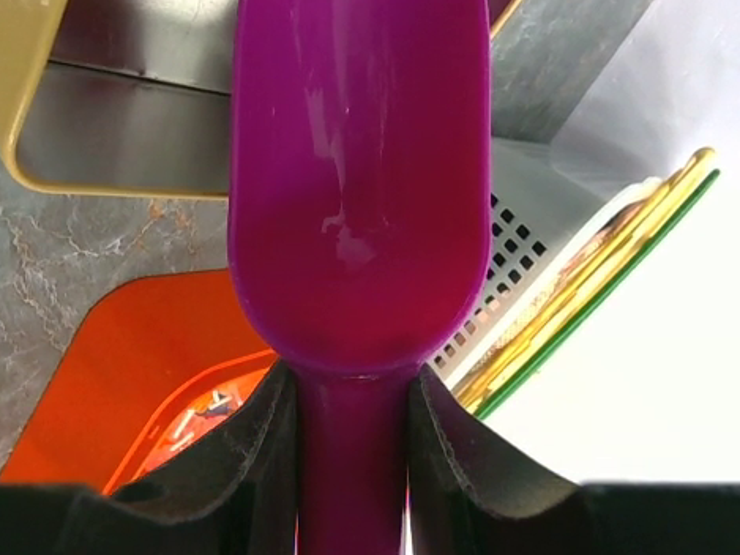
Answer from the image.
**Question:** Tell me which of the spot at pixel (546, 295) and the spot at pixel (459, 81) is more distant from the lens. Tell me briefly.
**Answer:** The spot at pixel (546, 295) sits farther back.

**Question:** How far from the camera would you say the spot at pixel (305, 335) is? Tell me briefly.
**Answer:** That's 12.3cm.

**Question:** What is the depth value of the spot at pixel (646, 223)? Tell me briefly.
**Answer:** I'd say 37.8cm.

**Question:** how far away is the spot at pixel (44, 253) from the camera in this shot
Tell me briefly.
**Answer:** The camera is 20.7cm from the spot at pixel (44, 253).

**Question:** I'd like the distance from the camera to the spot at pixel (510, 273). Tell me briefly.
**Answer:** I'd estimate 34.7cm.

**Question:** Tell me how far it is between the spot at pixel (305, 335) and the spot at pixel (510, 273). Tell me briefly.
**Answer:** Looks like 24.2cm.

